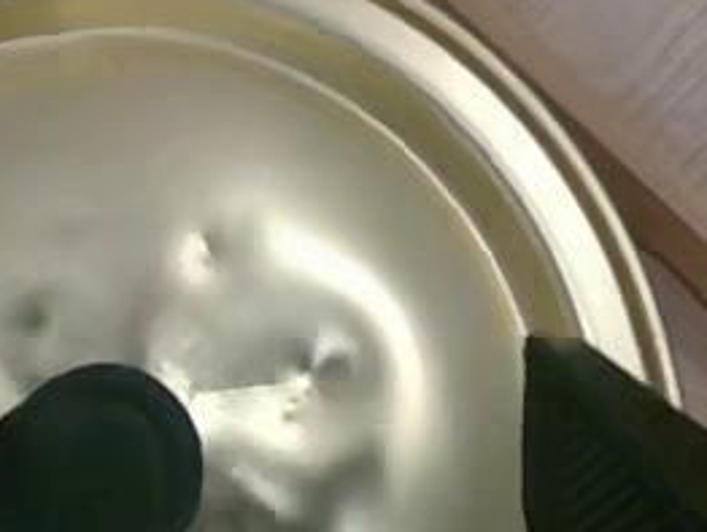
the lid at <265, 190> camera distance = 15.9 cm
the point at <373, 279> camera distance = 15.8 cm
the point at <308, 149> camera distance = 16.1 cm
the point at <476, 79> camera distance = 16.2 cm
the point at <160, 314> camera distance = 15.2 cm
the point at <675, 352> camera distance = 23.5 cm
